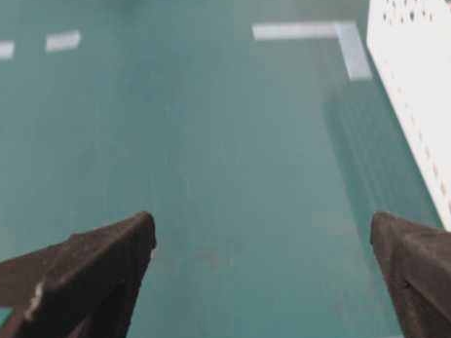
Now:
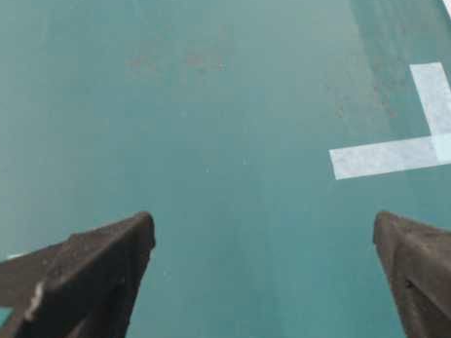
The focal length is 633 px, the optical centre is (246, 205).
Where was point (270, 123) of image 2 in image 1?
[275, 322]
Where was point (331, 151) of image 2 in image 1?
out of view
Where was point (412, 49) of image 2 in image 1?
hidden
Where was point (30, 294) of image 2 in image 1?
on the gripper
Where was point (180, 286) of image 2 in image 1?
out of view
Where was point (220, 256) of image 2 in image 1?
out of view
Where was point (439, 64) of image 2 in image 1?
hidden
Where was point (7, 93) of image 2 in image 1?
hidden
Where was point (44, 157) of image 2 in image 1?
out of view
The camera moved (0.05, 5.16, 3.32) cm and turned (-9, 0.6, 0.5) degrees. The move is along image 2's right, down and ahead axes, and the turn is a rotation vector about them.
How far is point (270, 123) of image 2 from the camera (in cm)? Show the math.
Match in image 1: (275, 322)
Lens distortion: small
With the camera's turn undone = (275, 322) rotated by (9, -0.6, -0.5) degrees = (269, 221)
Shift in y = 221 − 123 = 98 px
Pixels from centre = 221 − 205 = 16 px
Depth = (focal length × move down − pixels from centre × move ahead) ÷ shift = (633 × 5.16 − 16 × 3.32) ÷ 98 = (3266.28 − 53.12) ÷ 98 = 3213.16 ÷ 98 = 32.8 cm
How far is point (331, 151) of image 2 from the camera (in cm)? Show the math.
Match in image 1: out of view, so can't triangulate
Estimated depth ≈ 31.8 cm
